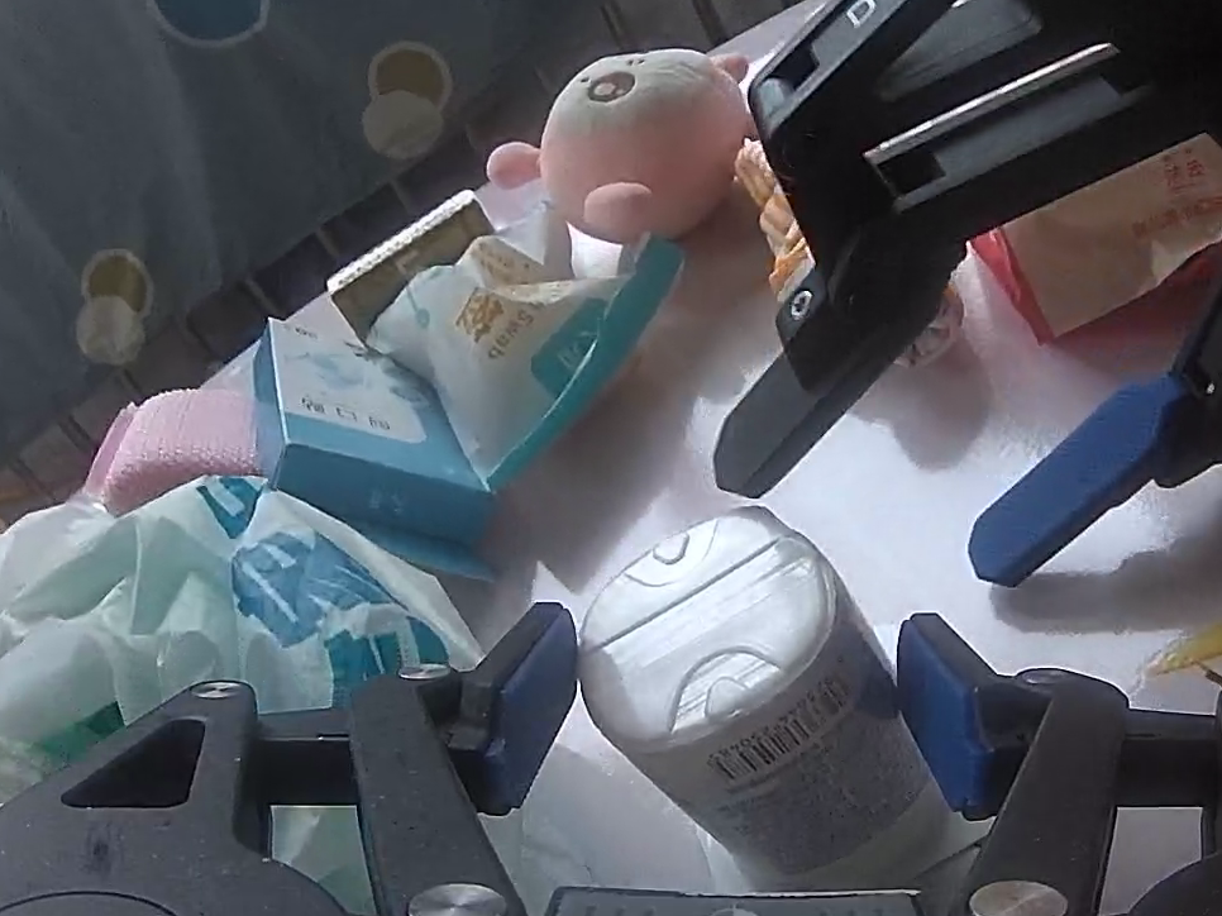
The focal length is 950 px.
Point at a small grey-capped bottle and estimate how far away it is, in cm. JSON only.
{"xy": [759, 705], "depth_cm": 12.6}
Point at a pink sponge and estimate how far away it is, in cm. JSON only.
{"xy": [147, 440], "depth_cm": 26.9}
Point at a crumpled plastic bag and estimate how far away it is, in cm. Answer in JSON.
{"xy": [101, 656], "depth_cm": 13.0}
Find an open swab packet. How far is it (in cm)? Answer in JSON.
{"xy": [515, 352], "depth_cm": 30.0}
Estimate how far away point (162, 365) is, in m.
1.38
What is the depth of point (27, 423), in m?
1.27
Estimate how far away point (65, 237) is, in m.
1.18
